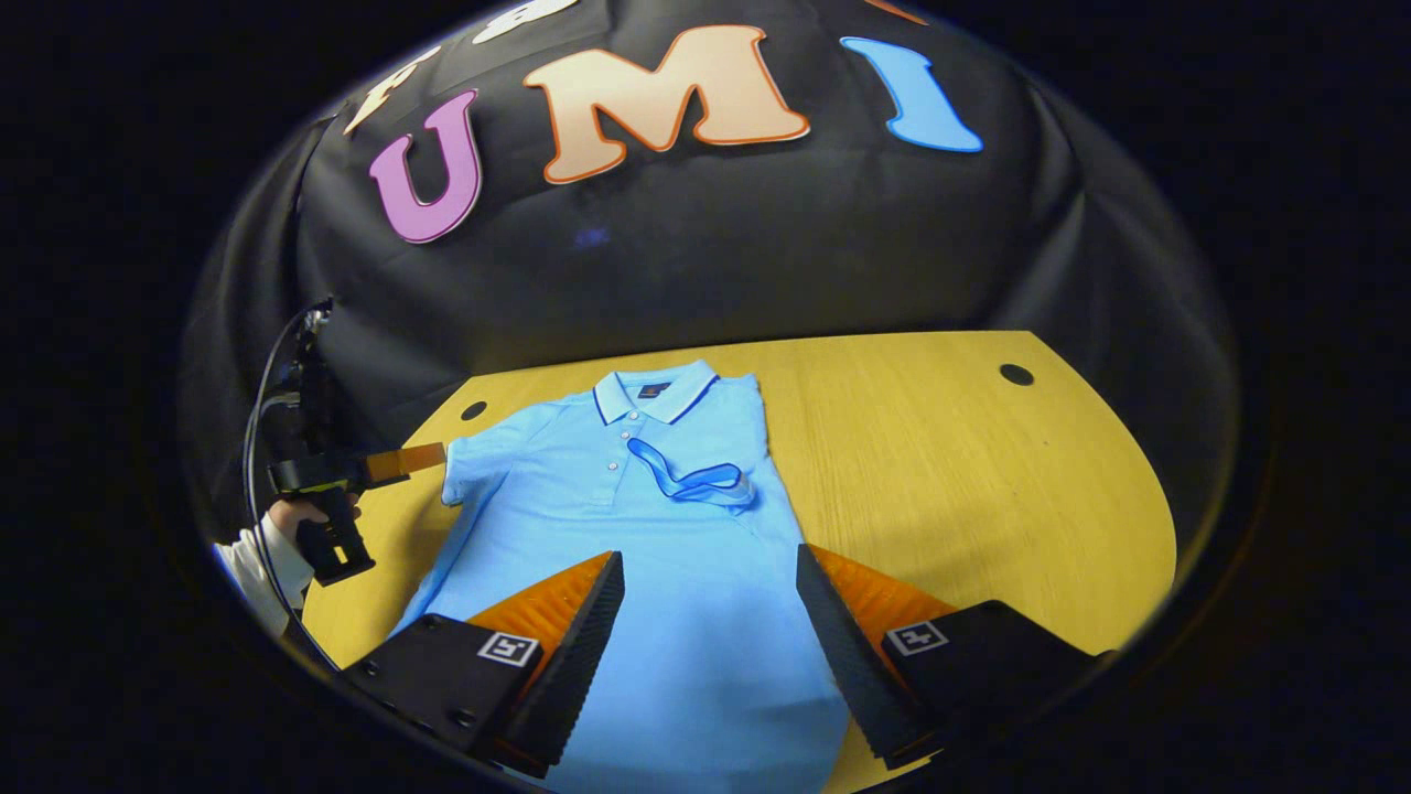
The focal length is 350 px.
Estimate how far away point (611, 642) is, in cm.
19.7
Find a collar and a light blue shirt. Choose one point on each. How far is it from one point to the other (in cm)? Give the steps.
Collar: pixel (692, 376), depth: about 46.1 cm
Light blue shirt: pixel (624, 470), depth: about 34.6 cm
Offset across the image: about 13.5 cm
Depth offset = 46.1 - 34.6 = 11.5 cm
Straight-line distance = sqrt(offset across the image^2 + depth offset^2) = sqrt(13.5^2 + 11.5^2) = 17.7 cm
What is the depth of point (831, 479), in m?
0.291
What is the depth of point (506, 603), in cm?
8.8
